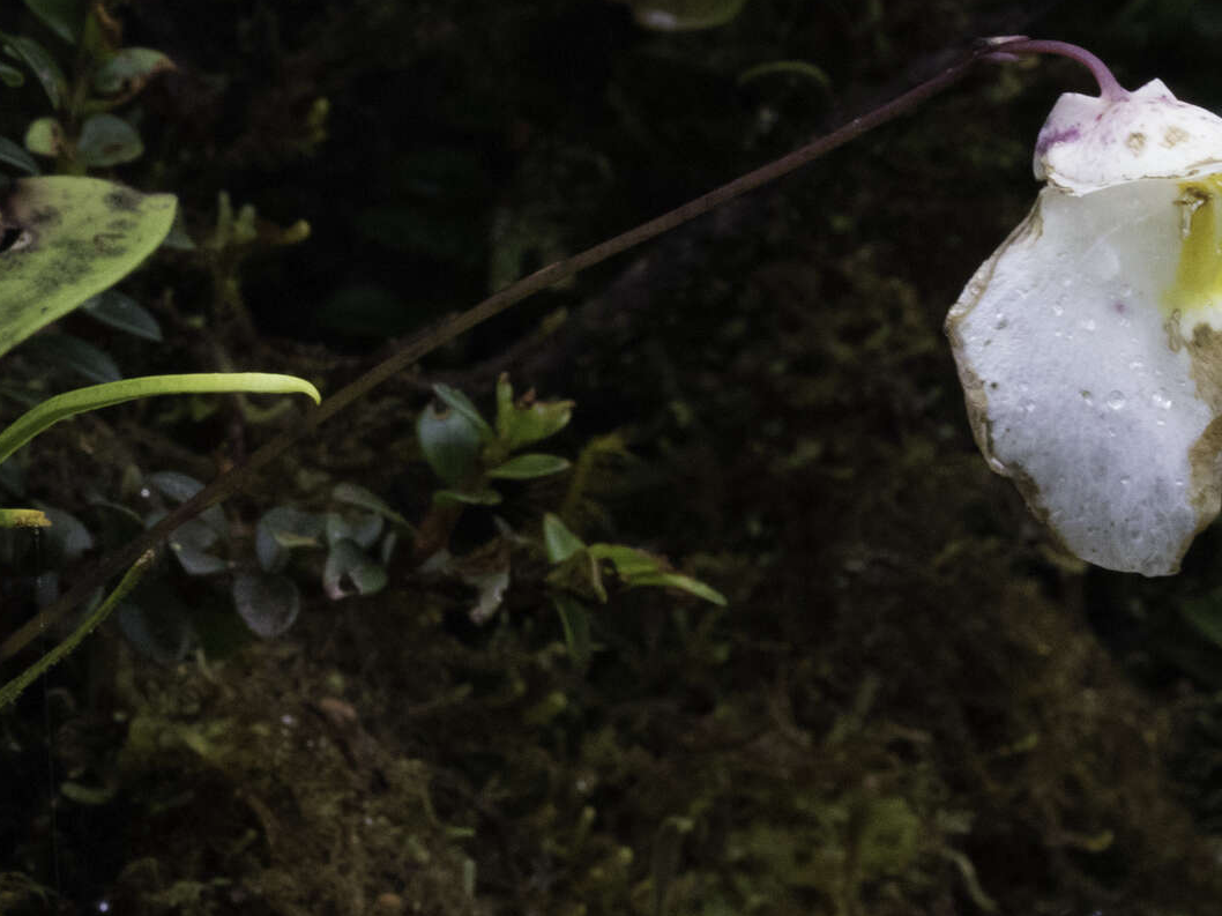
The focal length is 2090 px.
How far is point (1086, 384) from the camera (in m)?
0.166
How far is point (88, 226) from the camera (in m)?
0.201
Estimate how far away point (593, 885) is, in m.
0.254
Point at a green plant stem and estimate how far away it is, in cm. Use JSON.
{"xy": [371, 381], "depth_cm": 17.6}
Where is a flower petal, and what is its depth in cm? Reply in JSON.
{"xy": [1096, 379], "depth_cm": 16.6}
